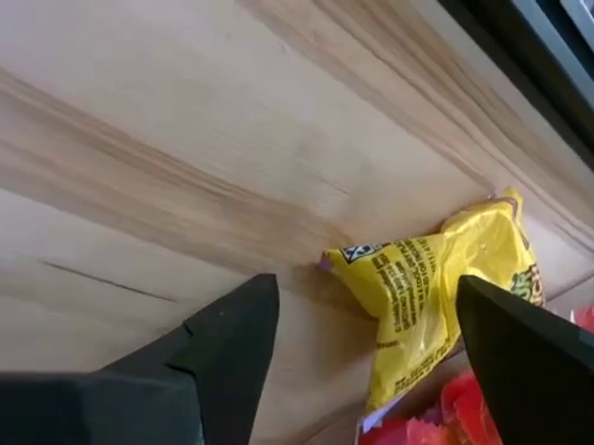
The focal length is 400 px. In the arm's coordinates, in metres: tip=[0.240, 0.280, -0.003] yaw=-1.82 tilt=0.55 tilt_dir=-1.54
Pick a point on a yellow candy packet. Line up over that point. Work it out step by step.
Yellow candy packet: pixel (443, 291)
Spot straight below the gripper: (371, 295)
Error right in the picture: about 0.017 m
Error up in the picture: about 0.000 m
Picture right, in the arm's axes = (cos(yaw), sin(yaw)) = (cos(-1.82), sin(-1.82)) = (-0.247, -0.969)
Picture up, in the arm's axes = (-sin(yaw), cos(yaw)) = (0.969, -0.247)
Move = error right * picture right + error up * picture up = 0.017 * (-0.247, -0.969) + 0.000 * (0.969, -0.247) = (-0.004, -0.016) m
Target = tip + move = (0.240, 0.280) + (-0.004, -0.016) = (0.236, 0.264) m
Distance to move = sqrt((-0.004)^2 + (-0.016)^2) = 0.016 m
Lined up before the move (within 0.02 m)? 0.016 < 0.02, so yes
